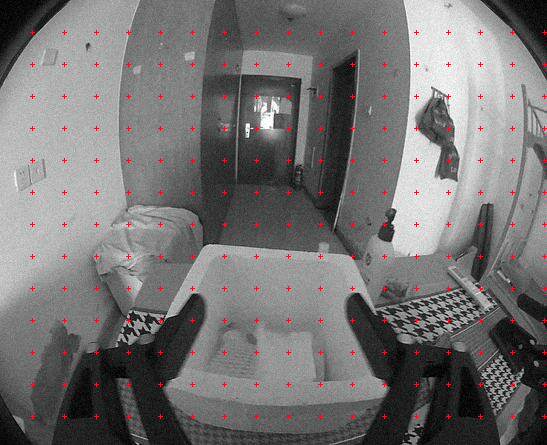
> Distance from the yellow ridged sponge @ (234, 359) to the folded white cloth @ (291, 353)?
Roughly 0.07 m.
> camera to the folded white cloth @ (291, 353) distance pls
0.23 m.
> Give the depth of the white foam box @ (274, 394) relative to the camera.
About 0.10 m from the camera.
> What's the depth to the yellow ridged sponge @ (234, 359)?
Close to 0.21 m.
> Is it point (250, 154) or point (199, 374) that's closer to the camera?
Point (199, 374), by the look of it.
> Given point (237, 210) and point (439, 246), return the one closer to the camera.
It's point (439, 246).
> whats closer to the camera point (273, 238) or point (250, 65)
The closer one is point (273, 238).
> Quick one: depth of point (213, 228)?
That's 1.71 m.
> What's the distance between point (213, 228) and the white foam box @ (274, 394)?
That's roughly 1.69 m.
